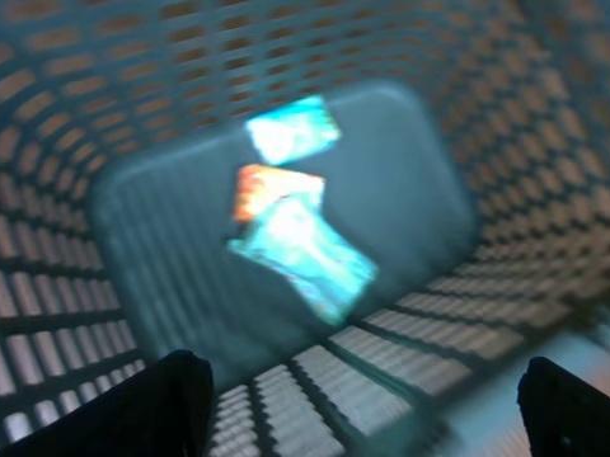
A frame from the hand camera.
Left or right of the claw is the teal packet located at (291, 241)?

left

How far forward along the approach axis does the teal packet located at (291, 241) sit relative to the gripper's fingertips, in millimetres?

260

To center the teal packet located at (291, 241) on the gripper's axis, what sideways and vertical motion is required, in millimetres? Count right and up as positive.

[-64, -103]

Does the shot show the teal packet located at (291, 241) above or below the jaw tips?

above

